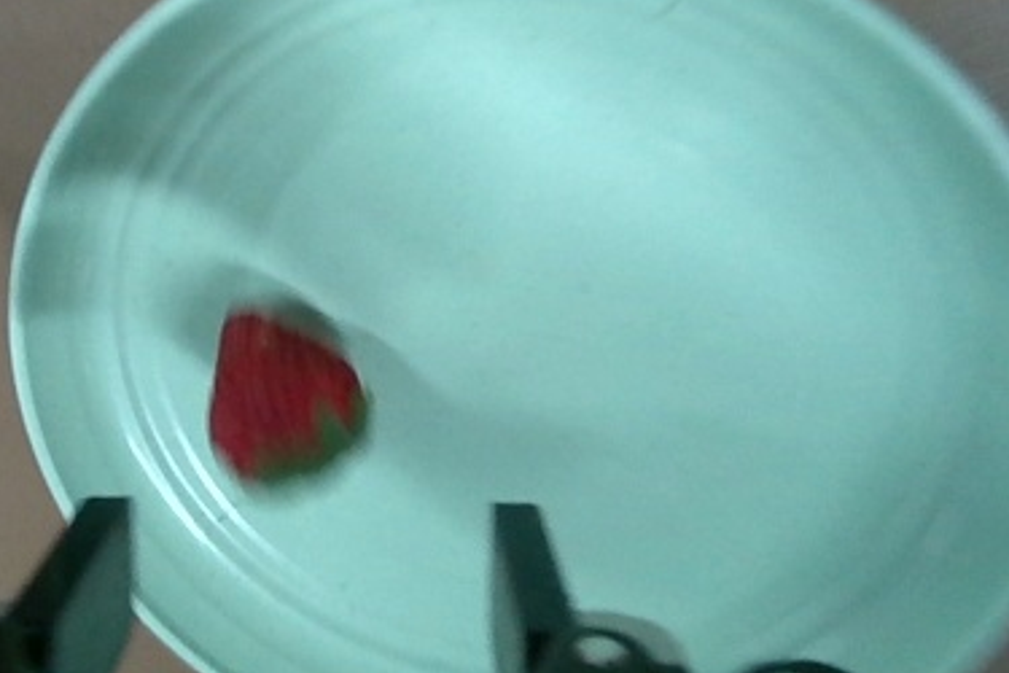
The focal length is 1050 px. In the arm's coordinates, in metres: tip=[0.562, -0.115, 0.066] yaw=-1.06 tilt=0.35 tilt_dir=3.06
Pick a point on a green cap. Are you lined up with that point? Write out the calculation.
Green cap: pixel (332, 442)
Spot straight below the gripper: (384, 379)
Error right in the picture: about -0.008 m
Error up in the picture: about -0.006 m
Picture right, in the arm's axes = (cos(yaw), sin(yaw)) = (cos(-1.06), sin(-1.06)) = (0.489, -0.872)
Picture up, in the arm's axes = (-sin(yaw), cos(yaw)) = (0.872, 0.489)
Move = error right * picture right + error up * picture up = -0.008 * (0.489, -0.872) + (-0.006) * (0.872, 0.489) = (-0.009, 0.004) m
New position = tip + move = (0.562, -0.115) + (-0.009, 0.004) = (0.553, -0.111) m
Length of the move = sqrt((-0.009)^2 + 0.004^2) = 0.010 m
Lined up (within 0.02 m)? 0.010 < 0.02, so yes
